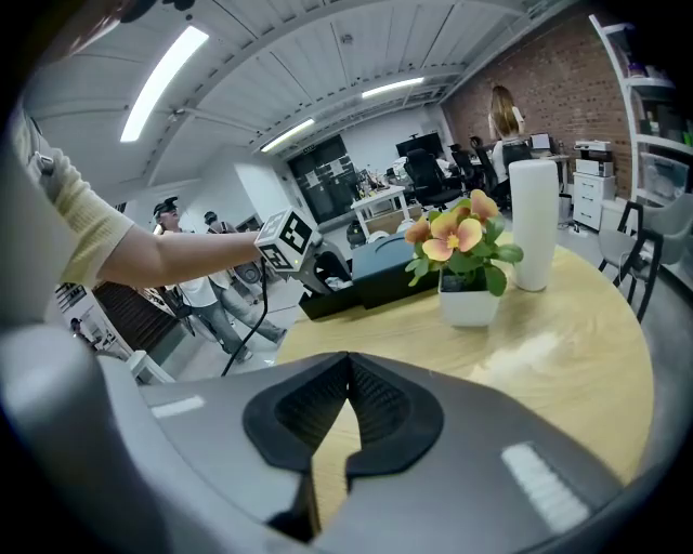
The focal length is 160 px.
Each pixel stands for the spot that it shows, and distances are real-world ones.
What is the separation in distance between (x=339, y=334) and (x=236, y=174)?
3.65 metres

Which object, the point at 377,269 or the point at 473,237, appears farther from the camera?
the point at 377,269

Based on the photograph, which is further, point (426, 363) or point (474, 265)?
point (426, 363)

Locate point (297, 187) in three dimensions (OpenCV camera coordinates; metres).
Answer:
(-1.553, -2.485, 4.385)

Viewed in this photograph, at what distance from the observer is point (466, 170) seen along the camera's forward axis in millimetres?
2596

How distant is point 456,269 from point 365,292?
0.538ft

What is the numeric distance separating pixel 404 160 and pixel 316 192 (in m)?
2.62

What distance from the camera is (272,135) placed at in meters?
2.65

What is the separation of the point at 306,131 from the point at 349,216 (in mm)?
2537

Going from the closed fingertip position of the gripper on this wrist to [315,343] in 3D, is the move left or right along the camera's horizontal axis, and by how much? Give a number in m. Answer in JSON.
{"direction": "left", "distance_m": 0.054}

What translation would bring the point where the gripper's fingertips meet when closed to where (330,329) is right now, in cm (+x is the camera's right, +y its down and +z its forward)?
(-2.8, 5.3, 18.3)

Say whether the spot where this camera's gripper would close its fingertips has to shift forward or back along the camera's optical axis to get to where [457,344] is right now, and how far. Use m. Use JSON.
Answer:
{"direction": "forward", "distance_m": 0.064}

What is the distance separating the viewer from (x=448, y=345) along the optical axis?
0.17 metres

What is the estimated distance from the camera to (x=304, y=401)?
6.3cm

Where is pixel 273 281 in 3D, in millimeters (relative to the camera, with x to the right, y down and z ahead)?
(-1534, 202, 3094)

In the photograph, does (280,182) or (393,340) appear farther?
(280,182)

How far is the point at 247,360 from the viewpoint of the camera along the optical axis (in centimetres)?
143.4

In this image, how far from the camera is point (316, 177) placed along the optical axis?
4.32m

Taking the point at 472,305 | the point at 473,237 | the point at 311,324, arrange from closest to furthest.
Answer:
the point at 473,237 < the point at 472,305 < the point at 311,324

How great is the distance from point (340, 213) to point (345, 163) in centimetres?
144.6

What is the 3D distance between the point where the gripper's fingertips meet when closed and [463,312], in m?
0.16

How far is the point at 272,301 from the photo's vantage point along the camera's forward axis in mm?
2368

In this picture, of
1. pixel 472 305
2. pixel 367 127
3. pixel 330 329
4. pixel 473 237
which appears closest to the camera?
pixel 473 237

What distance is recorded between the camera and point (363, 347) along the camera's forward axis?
22.8 cm

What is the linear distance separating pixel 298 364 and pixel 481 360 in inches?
7.51

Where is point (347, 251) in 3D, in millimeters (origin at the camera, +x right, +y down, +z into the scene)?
(-50, -358, 2857)

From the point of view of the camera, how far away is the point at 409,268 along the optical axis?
0.20 m
